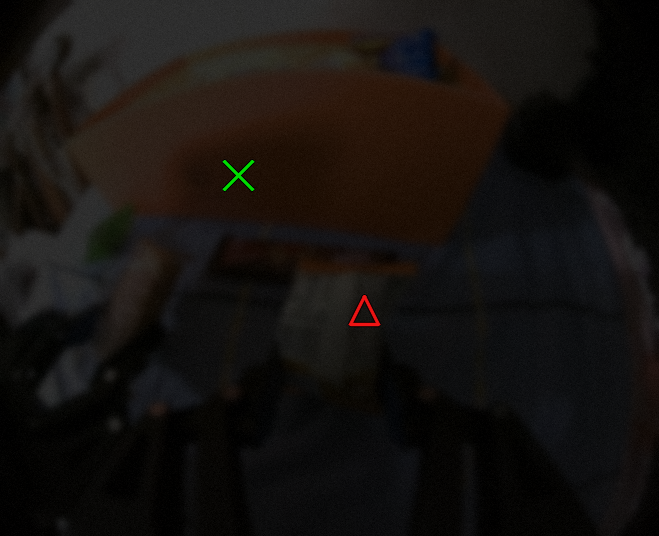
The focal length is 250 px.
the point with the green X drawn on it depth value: 14.1 cm.
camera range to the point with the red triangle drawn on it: 10.1 cm.
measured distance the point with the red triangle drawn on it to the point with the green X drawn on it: 11.2 cm.
